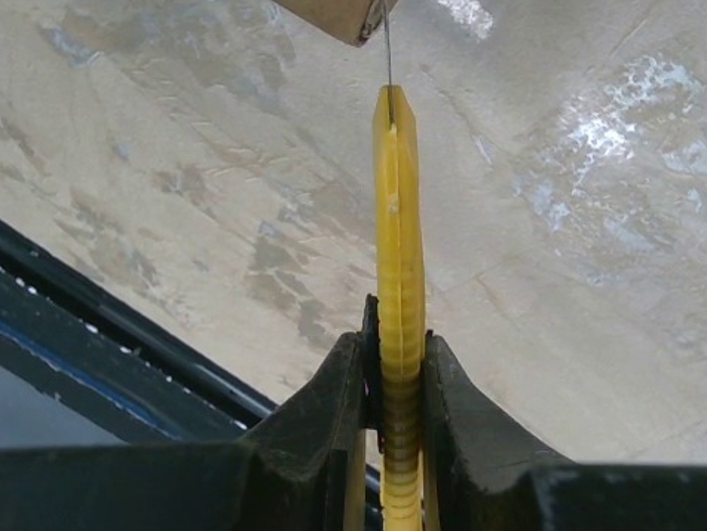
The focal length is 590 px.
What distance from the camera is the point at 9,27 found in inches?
10.06

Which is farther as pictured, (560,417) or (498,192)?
(560,417)

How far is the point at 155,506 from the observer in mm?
33

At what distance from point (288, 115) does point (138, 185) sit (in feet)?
0.318

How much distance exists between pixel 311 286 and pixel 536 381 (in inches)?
4.80

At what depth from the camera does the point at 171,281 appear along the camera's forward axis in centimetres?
33.0

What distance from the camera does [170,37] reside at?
23.2 cm

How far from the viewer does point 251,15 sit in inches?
8.44

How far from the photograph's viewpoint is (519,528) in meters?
0.039

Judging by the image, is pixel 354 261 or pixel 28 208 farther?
pixel 28 208

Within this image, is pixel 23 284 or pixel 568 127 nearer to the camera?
pixel 568 127

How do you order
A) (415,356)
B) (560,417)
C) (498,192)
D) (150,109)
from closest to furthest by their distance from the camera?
(415,356) → (498,192) → (150,109) → (560,417)

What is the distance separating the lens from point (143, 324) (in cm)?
36.8

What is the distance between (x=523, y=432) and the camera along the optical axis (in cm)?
8.2

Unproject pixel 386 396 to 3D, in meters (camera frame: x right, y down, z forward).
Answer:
(0.007, 0.026, 0.118)

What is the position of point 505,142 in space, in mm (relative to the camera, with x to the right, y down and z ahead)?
(56, -45, 211)

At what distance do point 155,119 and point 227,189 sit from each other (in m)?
0.042

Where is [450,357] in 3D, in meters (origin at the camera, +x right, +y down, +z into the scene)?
(0.020, 0.019, 0.120)

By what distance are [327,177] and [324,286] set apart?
0.209 ft

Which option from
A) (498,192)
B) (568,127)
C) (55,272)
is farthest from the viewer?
(55,272)

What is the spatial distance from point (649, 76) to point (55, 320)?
36.6 cm

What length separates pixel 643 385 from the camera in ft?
0.861

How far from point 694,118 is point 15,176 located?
316 mm
